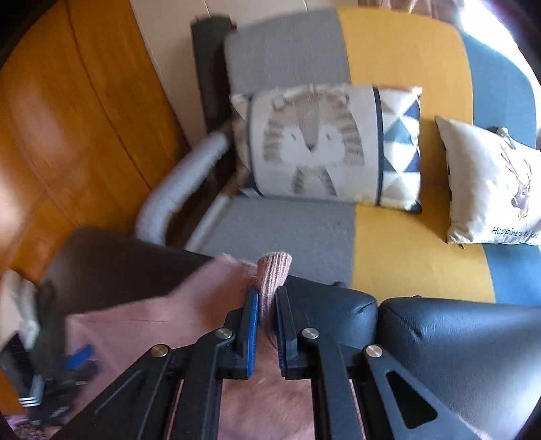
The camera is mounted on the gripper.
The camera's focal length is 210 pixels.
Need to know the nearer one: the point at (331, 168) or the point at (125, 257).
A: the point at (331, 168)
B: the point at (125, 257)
B

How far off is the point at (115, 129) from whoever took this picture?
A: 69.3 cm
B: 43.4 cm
A

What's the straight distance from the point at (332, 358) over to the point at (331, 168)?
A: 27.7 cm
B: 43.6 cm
B

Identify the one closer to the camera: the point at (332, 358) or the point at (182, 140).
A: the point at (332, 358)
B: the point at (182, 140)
A

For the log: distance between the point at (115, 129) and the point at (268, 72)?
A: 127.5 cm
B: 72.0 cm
B

